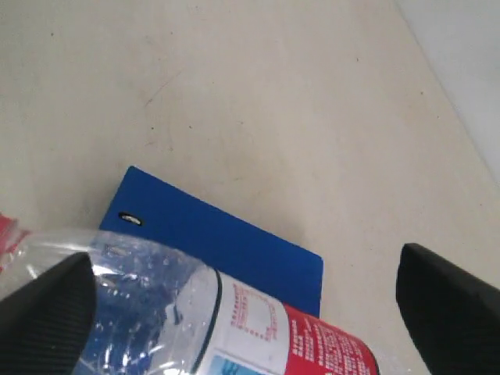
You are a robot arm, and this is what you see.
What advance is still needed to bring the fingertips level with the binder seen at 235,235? 0.117 metres
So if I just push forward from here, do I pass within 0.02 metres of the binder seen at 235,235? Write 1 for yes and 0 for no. 0
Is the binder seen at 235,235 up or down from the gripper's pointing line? down
